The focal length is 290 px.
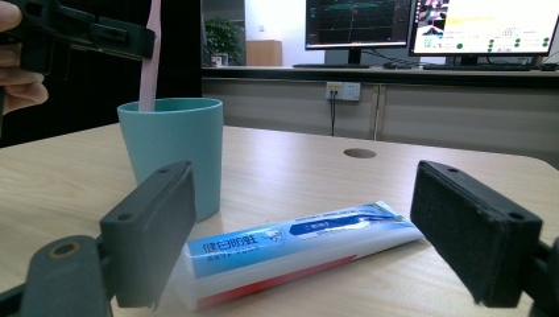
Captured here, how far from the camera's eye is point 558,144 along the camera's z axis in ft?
3.96

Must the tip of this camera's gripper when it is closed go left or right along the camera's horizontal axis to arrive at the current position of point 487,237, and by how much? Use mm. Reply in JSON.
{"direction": "right", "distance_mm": 34}

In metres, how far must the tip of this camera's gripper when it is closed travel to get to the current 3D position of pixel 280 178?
0.24

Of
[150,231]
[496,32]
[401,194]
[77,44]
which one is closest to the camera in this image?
[150,231]

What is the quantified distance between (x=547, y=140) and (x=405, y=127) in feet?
1.85

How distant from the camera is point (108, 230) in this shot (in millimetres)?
62

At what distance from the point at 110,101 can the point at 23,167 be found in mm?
1139

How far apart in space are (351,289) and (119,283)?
0.15 metres

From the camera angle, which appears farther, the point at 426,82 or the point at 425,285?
the point at 426,82

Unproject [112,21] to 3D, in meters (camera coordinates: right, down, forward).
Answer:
(-0.129, -0.106, 0.221)

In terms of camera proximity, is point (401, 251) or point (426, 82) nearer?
point (401, 251)

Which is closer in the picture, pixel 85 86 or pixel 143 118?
pixel 143 118

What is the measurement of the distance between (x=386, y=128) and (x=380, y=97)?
16.5 centimetres

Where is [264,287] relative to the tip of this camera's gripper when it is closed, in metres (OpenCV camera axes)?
(-0.018, 0.071, 0.060)

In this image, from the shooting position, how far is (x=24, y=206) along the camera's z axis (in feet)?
0.92

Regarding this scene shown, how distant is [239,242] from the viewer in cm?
16.9

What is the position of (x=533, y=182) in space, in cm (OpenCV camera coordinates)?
(30.0, 2.9, 33.6)

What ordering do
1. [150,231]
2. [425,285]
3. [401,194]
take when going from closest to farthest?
[150,231]
[425,285]
[401,194]

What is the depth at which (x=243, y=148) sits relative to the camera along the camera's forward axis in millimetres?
468

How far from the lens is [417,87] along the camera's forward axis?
4.377ft

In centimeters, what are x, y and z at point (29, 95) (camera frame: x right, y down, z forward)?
(-20.5, -5.1, 23.4)

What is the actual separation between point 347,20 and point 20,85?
1.74 meters

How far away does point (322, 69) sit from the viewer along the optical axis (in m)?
1.34

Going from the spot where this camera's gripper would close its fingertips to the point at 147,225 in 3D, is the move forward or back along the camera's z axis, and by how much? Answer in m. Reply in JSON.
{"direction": "back", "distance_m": 0.048}

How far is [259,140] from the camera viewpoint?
0.51 metres

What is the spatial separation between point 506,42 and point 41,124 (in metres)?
2.10

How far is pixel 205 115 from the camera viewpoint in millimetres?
222
